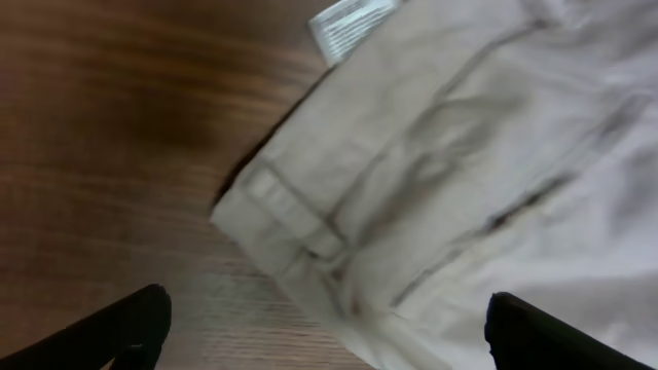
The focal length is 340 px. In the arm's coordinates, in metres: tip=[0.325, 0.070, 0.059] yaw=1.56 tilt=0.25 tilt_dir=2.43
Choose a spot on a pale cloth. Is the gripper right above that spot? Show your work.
Pale cloth: at (485, 111)
Spot straight below the gripper: (305, 218)
Error right in the picture ≈ 0.088 m
Error up in the picture ≈ 0.051 m
Picture right, in the arm's axes = (cos(yaw), sin(yaw)) = (cos(1.56), sin(1.56)) = (0.011, 1.000)
Picture up, in the arm's axes = (-sin(yaw), cos(yaw)) = (-1.000, 0.011)
Move = error right × picture right + error up × picture up = 0.088 × (0.011, 1.000) + 0.051 × (-1.000, 0.011) = (-0.050, 0.089) m
New position = tip + move = (0.325, 0.070) + (-0.050, 0.089) = (0.275, 0.159) m
Distance to move = √((-0.050)² + 0.089²) = 0.102 m
Lined up (within 0.02 m)? 0.102 ≥ 0.02, so no
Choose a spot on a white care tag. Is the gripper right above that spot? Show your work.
White care tag: at (343, 24)
Spot straight below the gripper: (305, 218)
Error right in the picture ≈ 0.017 m
Error up in the picture ≈ 0.087 m
Picture right, in the arm's axes = (cos(yaw), sin(yaw)) = (cos(1.56), sin(1.56)) = (0.011, 1.000)
Picture up, in the arm's axes = (-sin(yaw), cos(yaw)) = (-1.000, 0.011)
Move = error right × picture right + error up × picture up = 0.017 × (0.011, 1.000) + 0.087 × (-1.000, 0.011) = (-0.087, 0.018) m
New position = tip + move = (0.325, 0.070) + (-0.087, 0.018) = (0.238, 0.088) m
Distance to move = √((-0.087)² + 0.018²) = 0.089 m
Lined up (within 0.02 m)? 0.089 ≥ 0.02, so no
